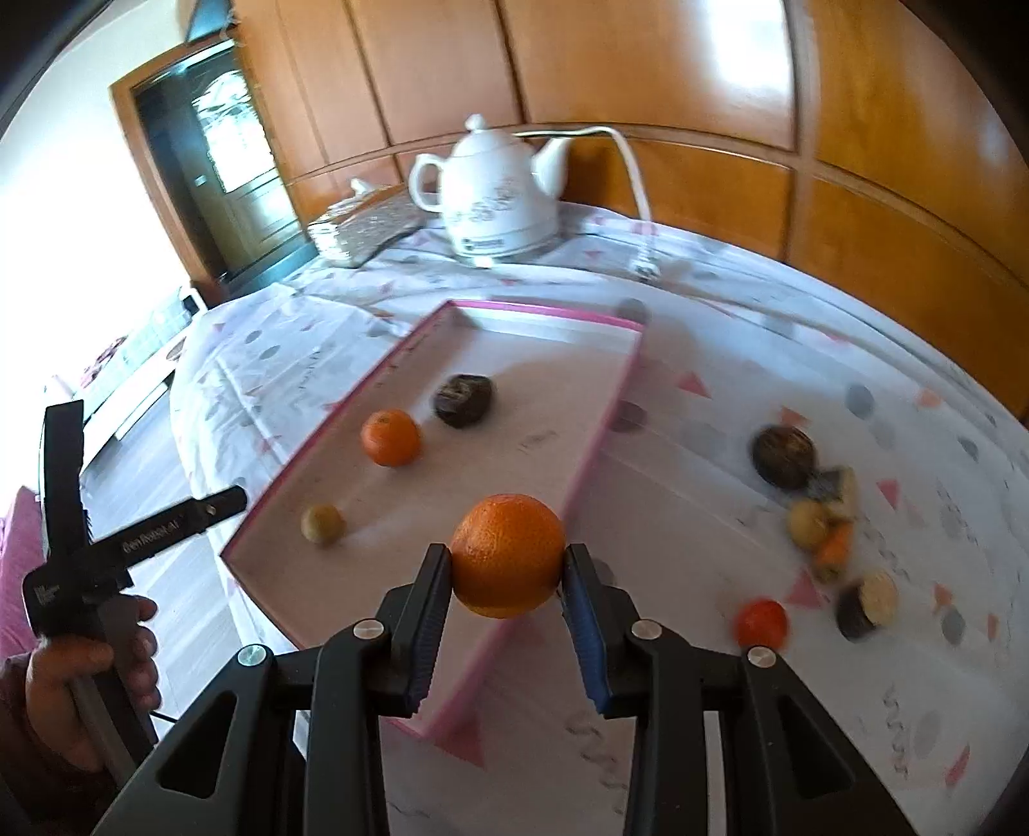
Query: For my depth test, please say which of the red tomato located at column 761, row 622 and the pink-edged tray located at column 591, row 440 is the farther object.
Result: the pink-edged tray
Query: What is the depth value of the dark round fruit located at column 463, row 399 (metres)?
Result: 0.269 m
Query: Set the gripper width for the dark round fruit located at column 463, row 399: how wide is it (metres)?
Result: 0.045 m
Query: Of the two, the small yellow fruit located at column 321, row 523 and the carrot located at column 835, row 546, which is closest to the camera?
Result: the carrot
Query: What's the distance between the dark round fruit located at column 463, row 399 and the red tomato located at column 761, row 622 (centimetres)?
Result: 22.8 cm
